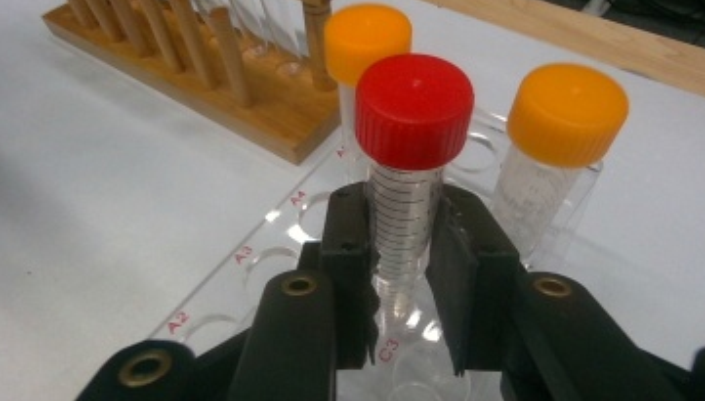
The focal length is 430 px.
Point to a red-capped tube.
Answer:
(411, 163)

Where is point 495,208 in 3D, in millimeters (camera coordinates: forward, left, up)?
(93, -31, -2)

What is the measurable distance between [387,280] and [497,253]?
0.097 ft

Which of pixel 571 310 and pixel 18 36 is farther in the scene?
pixel 18 36

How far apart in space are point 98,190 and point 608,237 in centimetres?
26.1

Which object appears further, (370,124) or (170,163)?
(170,163)

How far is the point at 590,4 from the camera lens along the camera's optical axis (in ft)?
4.536

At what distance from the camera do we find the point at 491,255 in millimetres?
71

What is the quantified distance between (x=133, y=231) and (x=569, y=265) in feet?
0.687

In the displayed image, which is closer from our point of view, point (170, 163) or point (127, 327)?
point (127, 327)

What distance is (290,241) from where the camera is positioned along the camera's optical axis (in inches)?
4.87

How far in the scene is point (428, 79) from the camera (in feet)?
0.200

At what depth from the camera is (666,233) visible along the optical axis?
0.202 metres

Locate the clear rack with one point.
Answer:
[268,257]

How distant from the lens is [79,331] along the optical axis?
0.591ft

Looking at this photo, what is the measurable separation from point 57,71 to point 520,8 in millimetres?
365

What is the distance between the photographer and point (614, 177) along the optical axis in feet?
0.736

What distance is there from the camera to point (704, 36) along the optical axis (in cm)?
132.9

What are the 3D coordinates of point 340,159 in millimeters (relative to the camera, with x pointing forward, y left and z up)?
(132, 4, 13)
